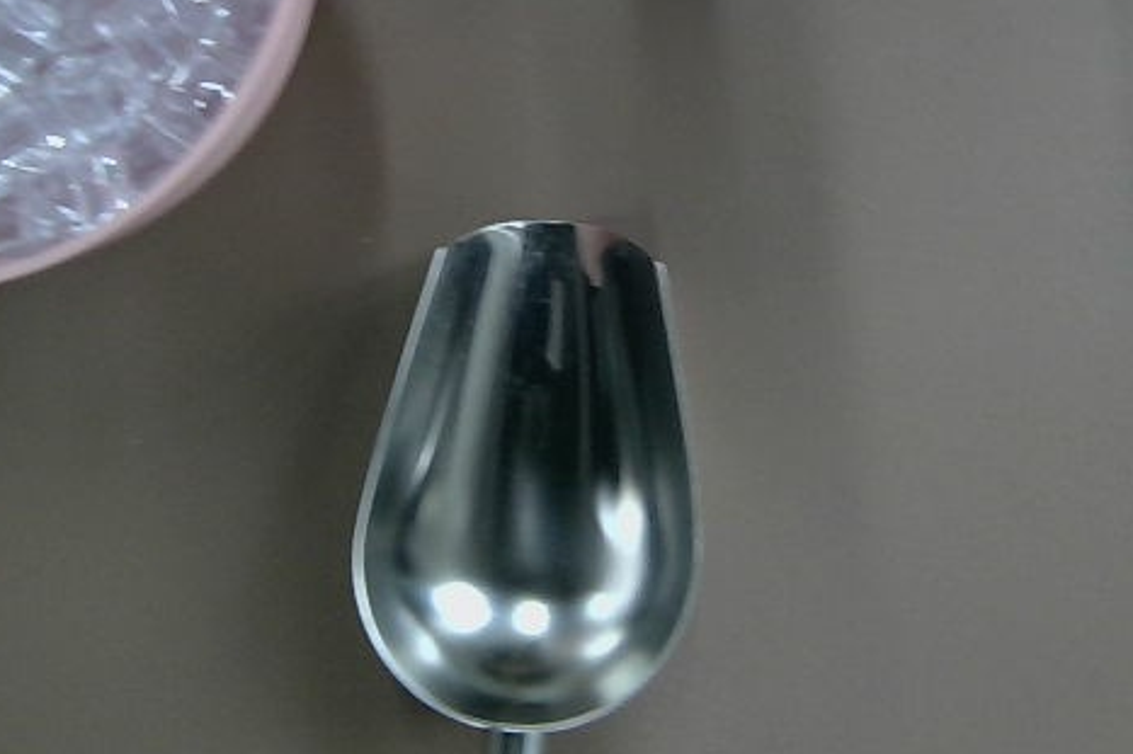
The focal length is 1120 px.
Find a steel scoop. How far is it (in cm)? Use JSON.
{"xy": [527, 522], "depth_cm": 32.3}
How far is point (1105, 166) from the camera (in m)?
0.352
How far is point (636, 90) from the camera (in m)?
0.363
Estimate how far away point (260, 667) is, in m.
0.358
